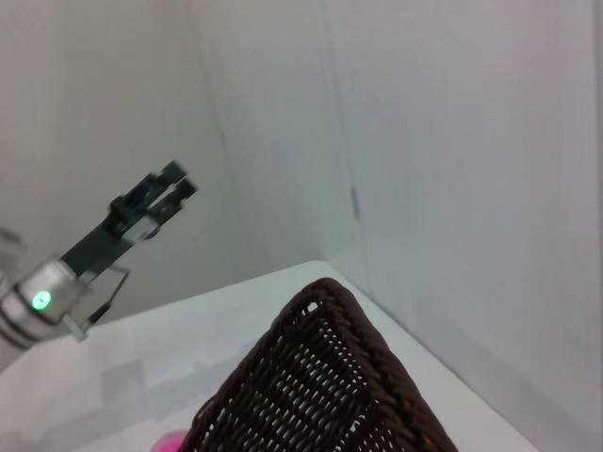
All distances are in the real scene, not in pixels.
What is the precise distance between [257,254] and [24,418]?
28.18 inches

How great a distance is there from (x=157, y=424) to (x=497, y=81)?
18.69 inches

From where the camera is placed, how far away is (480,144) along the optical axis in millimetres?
437

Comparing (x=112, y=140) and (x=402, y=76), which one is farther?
(x=112, y=140)

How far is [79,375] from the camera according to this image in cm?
72.7

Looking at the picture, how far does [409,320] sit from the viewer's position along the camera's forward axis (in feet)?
2.19

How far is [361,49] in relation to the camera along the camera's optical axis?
1.879 feet

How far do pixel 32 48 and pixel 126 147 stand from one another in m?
0.23

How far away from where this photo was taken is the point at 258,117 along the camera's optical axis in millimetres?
978

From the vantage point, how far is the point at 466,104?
17.25 inches

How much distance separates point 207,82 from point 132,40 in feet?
0.54

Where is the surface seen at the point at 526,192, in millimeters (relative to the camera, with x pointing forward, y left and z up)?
(407, -155, 25)

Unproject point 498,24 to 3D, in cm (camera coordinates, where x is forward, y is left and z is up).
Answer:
(38.1, -12.6, 13.5)

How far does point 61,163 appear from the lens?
1072mm

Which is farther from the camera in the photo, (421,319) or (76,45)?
(76,45)

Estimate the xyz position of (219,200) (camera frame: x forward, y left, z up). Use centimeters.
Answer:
(124.8, 19.5, 6.0)

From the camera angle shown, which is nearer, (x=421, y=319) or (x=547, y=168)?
(x=547, y=168)

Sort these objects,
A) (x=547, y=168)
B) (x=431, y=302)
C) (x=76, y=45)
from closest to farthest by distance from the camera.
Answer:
(x=547, y=168) → (x=431, y=302) → (x=76, y=45)

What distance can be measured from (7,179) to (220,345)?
576 mm

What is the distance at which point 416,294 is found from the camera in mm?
628

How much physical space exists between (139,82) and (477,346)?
2.718 ft

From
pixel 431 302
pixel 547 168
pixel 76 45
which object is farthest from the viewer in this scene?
pixel 76 45

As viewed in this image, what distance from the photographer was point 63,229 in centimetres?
110.9
